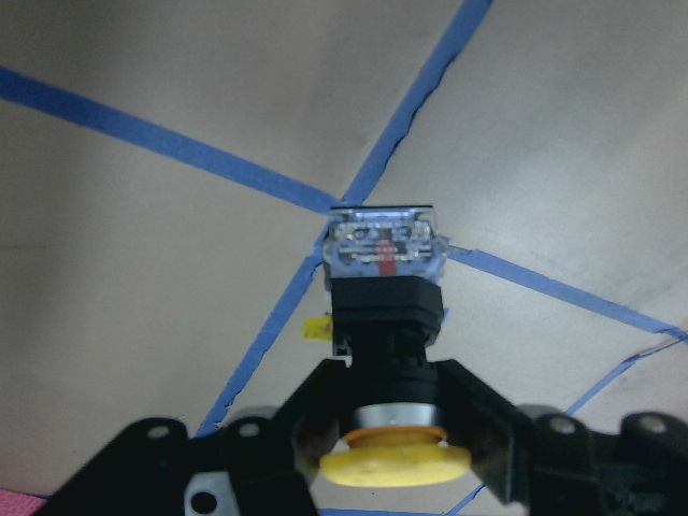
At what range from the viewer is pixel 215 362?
249 millimetres

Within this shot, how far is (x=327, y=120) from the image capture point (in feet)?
0.618

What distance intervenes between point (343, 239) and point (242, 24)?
81 millimetres

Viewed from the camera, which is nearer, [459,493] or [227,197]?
[227,197]

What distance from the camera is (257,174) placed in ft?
0.643

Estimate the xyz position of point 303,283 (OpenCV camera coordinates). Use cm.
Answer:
(-2.0, 1.1, 23.1)

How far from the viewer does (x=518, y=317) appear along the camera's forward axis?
271mm

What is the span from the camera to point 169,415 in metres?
0.267

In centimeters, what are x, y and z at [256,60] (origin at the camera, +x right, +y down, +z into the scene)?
(-3.1, -6.9, 17.2)

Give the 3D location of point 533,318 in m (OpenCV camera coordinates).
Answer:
(0.102, 0.032, 0.274)

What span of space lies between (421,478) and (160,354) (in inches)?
6.19

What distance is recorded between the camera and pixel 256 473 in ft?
0.293

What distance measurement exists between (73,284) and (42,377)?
0.061 meters

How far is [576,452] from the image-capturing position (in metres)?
0.092

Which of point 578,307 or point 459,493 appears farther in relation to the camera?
point 459,493

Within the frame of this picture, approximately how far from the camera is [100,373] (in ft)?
0.788

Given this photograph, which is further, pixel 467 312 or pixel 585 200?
pixel 467 312

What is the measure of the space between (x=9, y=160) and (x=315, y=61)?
11.4cm

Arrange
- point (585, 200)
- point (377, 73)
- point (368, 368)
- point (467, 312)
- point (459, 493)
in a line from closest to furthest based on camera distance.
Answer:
point (368, 368) < point (377, 73) < point (585, 200) < point (467, 312) < point (459, 493)

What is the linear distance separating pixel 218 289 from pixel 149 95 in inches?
3.46

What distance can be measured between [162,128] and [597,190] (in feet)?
0.623

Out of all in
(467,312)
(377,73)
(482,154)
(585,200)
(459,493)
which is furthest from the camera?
(459,493)

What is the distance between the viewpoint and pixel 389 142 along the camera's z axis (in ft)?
0.655
